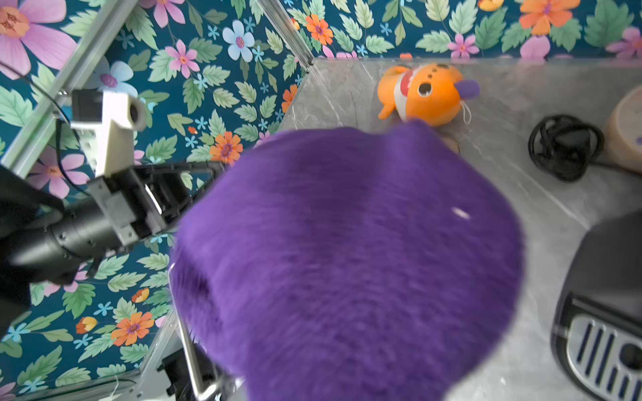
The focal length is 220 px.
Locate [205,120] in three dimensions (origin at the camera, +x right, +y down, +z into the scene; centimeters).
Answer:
(-33.6, -18.5, 59.8)

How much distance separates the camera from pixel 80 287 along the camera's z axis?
50.4 centimetres

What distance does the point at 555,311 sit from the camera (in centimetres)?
29.9

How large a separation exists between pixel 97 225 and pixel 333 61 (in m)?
0.651

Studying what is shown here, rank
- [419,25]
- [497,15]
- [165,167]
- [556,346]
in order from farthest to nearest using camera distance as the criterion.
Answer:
[419,25], [497,15], [556,346], [165,167]

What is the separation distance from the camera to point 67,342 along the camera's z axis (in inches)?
20.32

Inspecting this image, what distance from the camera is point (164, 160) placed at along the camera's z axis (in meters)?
0.556

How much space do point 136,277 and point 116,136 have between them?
0.526m

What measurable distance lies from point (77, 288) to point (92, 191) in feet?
1.690

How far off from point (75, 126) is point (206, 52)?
0.440m

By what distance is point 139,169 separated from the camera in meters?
0.213

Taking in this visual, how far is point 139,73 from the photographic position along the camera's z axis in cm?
47.4

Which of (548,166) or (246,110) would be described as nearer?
(548,166)

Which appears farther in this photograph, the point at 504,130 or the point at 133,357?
the point at 133,357

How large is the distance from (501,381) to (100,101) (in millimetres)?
561

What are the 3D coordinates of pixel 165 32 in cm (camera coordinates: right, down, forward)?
(-35.9, -32.8, 48.4)

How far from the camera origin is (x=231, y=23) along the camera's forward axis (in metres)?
0.574

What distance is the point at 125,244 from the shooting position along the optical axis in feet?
0.654

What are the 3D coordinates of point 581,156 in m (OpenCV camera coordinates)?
(0.346, -0.050, 0.309)

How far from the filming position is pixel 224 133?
64.5 centimetres

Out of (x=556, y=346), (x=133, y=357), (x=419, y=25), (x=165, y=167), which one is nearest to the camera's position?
(x=165, y=167)

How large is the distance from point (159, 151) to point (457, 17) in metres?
0.700
